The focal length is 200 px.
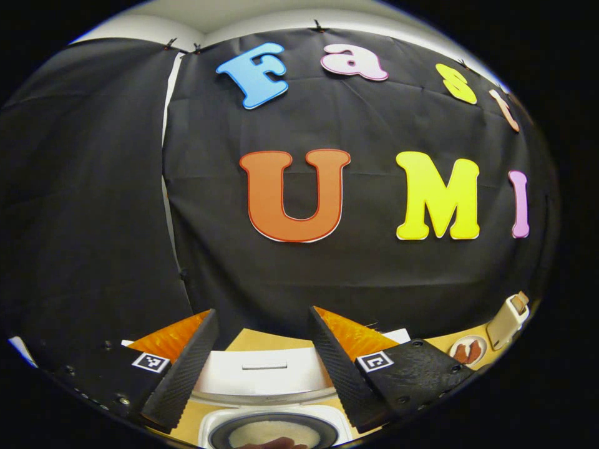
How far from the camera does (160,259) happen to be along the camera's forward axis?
514 millimetres

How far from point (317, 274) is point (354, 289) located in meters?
0.124

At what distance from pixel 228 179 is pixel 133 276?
45.2cm

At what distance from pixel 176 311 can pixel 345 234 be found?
0.648 metres

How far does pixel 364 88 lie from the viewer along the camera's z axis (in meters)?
0.441

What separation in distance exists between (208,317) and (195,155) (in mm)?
580

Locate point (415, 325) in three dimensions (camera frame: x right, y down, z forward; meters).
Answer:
(0.453, 0.414, 0.555)

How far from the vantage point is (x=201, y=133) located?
0.521 meters

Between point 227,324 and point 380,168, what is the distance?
0.785 metres

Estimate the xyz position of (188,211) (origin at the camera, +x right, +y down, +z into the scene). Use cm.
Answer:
(-34.5, -4.7, 55.1)

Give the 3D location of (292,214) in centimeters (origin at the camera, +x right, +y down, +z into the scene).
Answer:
(-1.8, -3.2, 54.8)

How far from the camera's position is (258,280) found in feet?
1.876

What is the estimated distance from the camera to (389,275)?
53.7cm

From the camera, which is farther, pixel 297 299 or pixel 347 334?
pixel 297 299

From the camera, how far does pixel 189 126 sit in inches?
20.10

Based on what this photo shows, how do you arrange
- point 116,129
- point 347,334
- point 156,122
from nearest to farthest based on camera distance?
1. point 347,334
2. point 116,129
3. point 156,122

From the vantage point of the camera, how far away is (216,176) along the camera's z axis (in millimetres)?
547

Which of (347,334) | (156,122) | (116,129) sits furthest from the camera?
(156,122)

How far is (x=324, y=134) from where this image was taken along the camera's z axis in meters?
0.502

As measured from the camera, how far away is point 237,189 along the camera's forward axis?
21.92 inches

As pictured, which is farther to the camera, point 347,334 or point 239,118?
point 239,118

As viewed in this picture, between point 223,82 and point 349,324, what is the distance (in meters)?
0.790

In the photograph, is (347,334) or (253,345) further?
(253,345)
